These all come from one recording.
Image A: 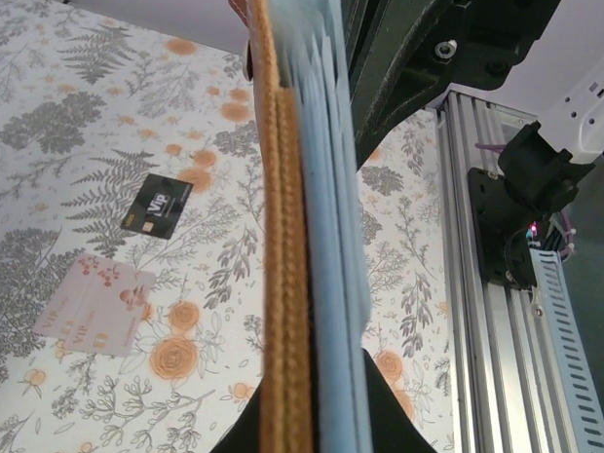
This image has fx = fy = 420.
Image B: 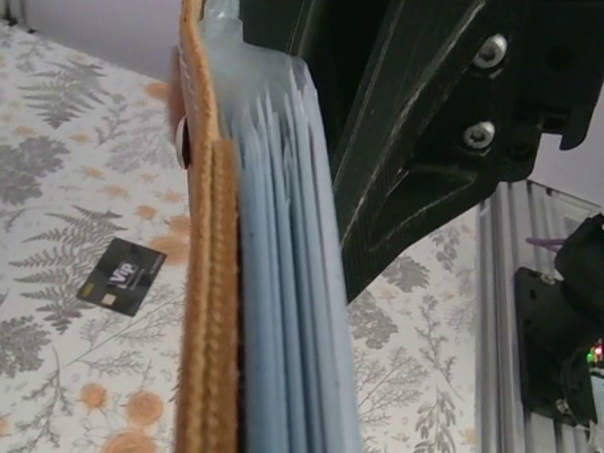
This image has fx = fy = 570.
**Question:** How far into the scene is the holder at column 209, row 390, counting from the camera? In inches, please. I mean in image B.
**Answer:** 2.7

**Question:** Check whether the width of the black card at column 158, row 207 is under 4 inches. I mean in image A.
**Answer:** Yes

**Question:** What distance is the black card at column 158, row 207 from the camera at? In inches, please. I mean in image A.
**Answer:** 18.3

